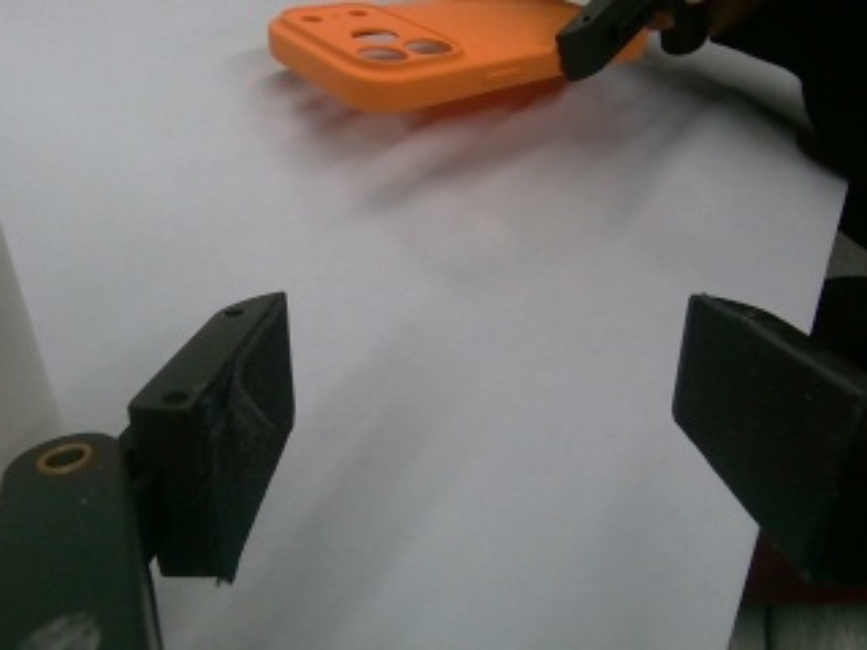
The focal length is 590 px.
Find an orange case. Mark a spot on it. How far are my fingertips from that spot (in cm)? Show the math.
Where the fingertips would meet: at (477, 335), depth ≈ 11.2 cm
Orange case: at (415, 55), depth ≈ 20.0 cm
Forward = object depth - fingertip depth = 20.0 - 11.2 = 8.8 cm
Right of the fingertips ≈ -1.3 cm
Down from the fingertips ≈ -9.4 cm
Total distance = √(forward² + right² + down²) = √(8.8² + (-1.3)² + (-9.4)²) = 12.9 cm
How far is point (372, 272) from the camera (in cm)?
19.1
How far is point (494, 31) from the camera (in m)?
0.233
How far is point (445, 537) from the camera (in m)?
0.150
